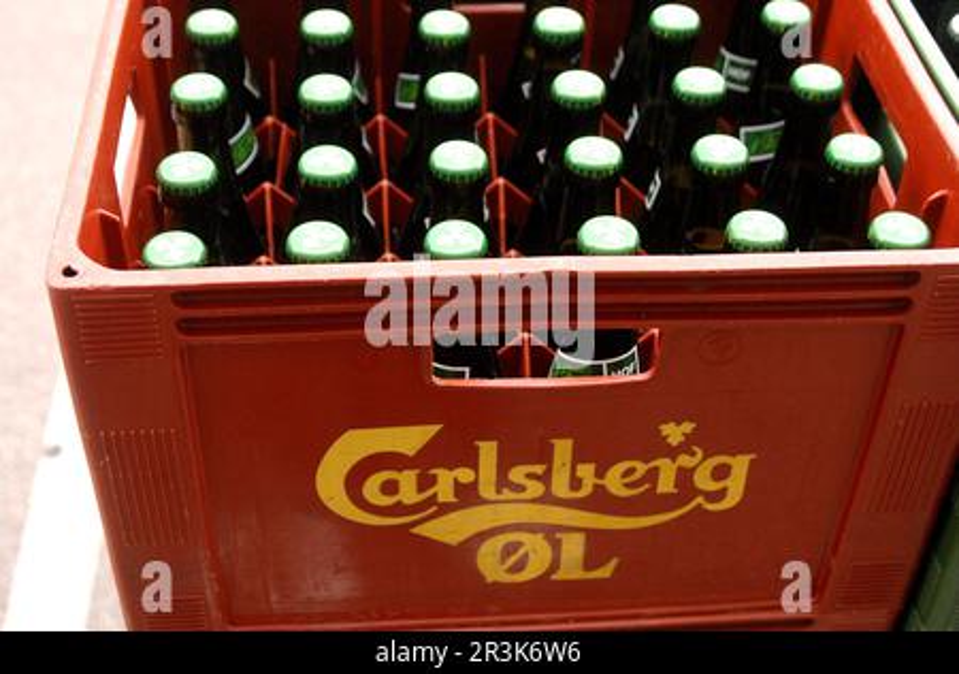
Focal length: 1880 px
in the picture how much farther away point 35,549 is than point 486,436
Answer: 0.279 metres.
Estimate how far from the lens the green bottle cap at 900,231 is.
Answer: 0.938 metres.
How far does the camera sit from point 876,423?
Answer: 0.931 metres.
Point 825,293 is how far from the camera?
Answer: 0.875 metres.
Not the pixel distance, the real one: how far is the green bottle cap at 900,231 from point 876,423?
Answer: 0.097 metres.
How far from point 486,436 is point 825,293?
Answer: 0.177 metres.
